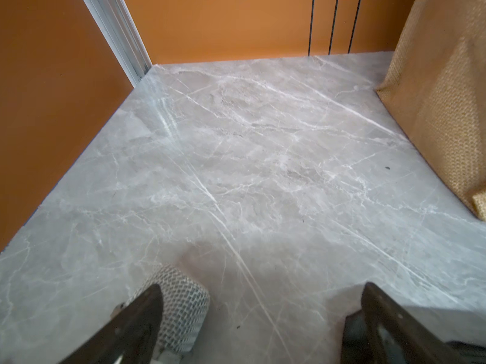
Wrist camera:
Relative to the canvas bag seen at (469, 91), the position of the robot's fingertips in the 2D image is lower.
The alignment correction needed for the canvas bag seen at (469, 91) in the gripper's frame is 16.1 cm to the right and 7.3 cm up.
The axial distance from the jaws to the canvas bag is 10.9 cm.
